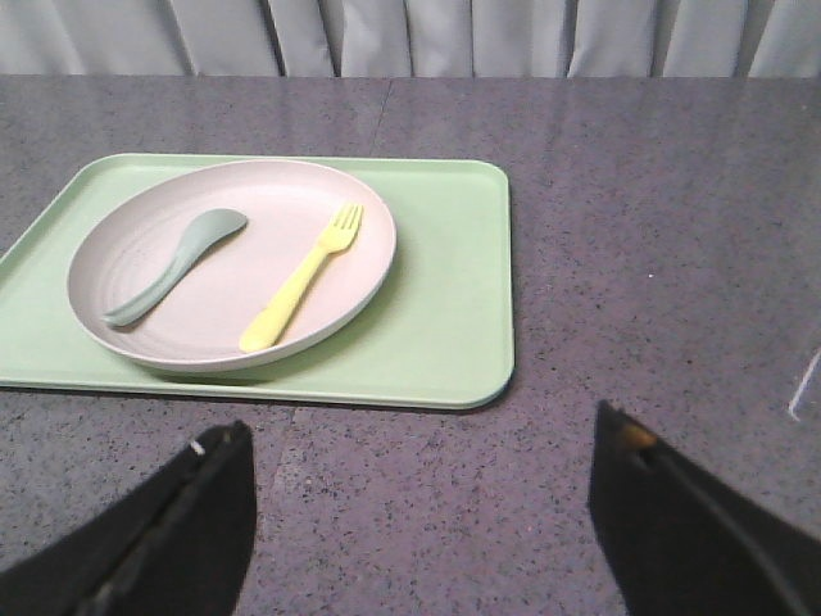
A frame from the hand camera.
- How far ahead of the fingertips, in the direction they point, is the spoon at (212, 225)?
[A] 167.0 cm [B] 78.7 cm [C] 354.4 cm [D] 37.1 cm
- [D]
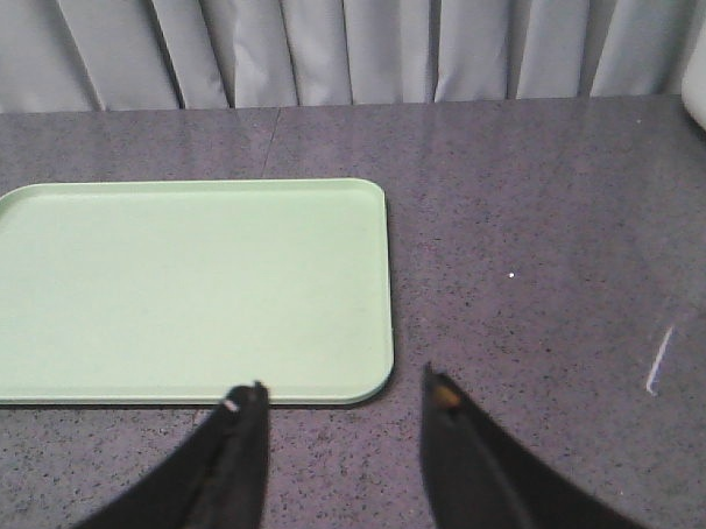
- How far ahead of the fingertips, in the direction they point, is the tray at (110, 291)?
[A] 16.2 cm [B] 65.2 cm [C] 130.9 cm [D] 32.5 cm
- [D]
